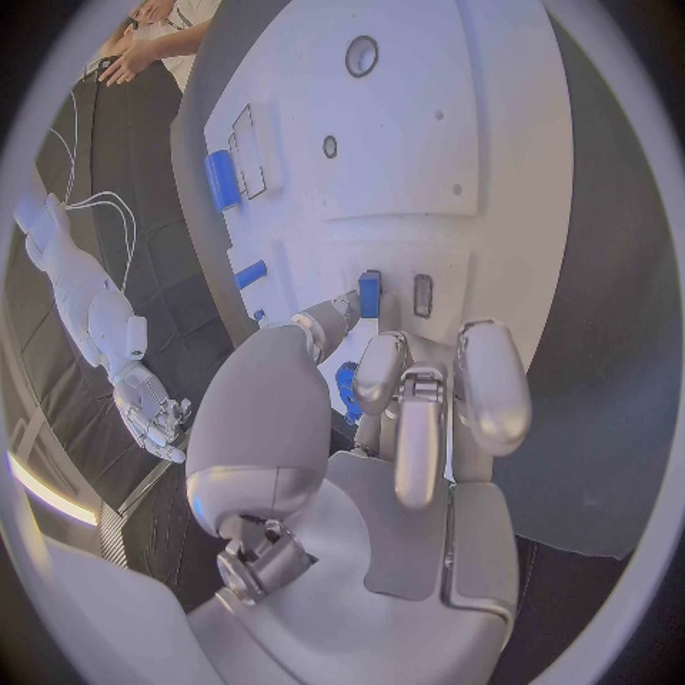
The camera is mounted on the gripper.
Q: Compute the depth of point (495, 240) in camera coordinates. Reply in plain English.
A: Maybe 80 millimeters.
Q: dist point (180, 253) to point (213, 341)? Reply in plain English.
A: roughly 506 millimeters
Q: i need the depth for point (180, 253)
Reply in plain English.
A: It's 750 millimeters away.
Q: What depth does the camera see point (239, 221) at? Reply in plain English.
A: Roughly 236 millimeters.
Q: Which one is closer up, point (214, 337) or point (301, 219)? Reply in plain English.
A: That would be point (301, 219).
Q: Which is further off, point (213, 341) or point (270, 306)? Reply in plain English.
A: Probably point (213, 341).
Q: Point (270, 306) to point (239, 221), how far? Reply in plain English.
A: They're about 113 millimeters apart.
